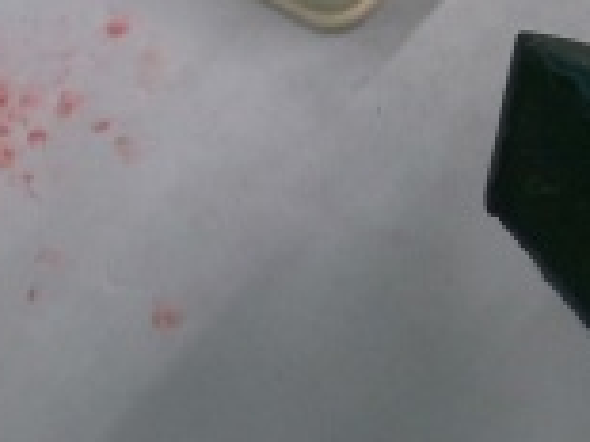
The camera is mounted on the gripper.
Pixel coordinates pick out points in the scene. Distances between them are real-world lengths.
Operator: What's the distance between pixel x=249, y=310 and pixel x=28, y=405?
Robot: 1.5 inches.
Operator: How much extra distance from the camera does pixel x=154, y=51 have compared with pixel x=454, y=321?
Robot: 1.1 inches.
Operator: Straight-line distance, pixel x=154, y=51 to pixel x=584, y=81?
Robot: 3.2 inches.
Operator: what is distance of pixel x=443, y=261 to the camera
Robot: 5.0 inches.
Operator: I'd like to know how much farther pixel x=401, y=139 is than pixel x=584, y=81 from where the camera is.
Robot: 1.7 inches.
Operator: How much distance separates the camera from pixel x=249, y=310?
Robot: 5.1 inches.
Operator: Between pixel x=401, y=139 and pixel x=443, y=261, how far is it?
Robot: 0.8 inches.
